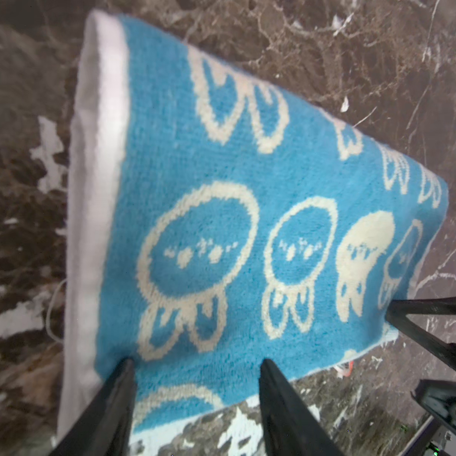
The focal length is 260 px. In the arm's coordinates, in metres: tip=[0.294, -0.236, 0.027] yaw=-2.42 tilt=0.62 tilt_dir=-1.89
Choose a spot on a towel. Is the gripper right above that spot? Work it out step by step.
Towel: pixel (254, 225)
Going straight down, the gripper lands at: (177, 358)
Gap right in the picture ≈ 0.032 m
Gap up in the picture ≈ 0.049 m
Picture right, in the arm's axes = (cos(yaw), sin(yaw)) = (cos(-2.42), sin(-2.42)) = (-0.751, -0.661)
Picture up, in the arm's axes = (-sin(yaw), cos(yaw)) = (0.661, -0.751)
Move = gap right × picture right + gap up × picture up = 0.032 × (-0.751, -0.661) + 0.049 × (0.661, -0.751) = (0.008, -0.058) m
Goal = tip + move = (0.294, -0.236) + (0.008, -0.058) = (0.302, -0.294) m
Length of the move = √(0.008² + (-0.058)²) = 0.059 m
Lined up (within 0.02 m)? 0.059 ≥ 0.02, so no
